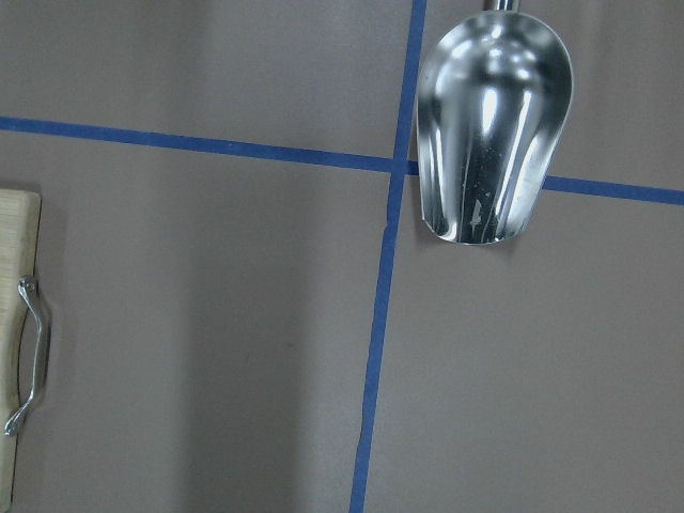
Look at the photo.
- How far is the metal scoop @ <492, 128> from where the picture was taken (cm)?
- Roughly 31.7 centimetres
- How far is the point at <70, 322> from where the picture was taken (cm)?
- Roughly 37.0 centimetres
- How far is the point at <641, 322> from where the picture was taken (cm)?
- Roughly 35.1 centimetres
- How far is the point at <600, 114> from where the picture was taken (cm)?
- Roughly 34.8 centimetres
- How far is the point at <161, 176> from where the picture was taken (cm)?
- Roughly 36.4 centimetres
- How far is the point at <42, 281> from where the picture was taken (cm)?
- Roughly 37.0 centimetres
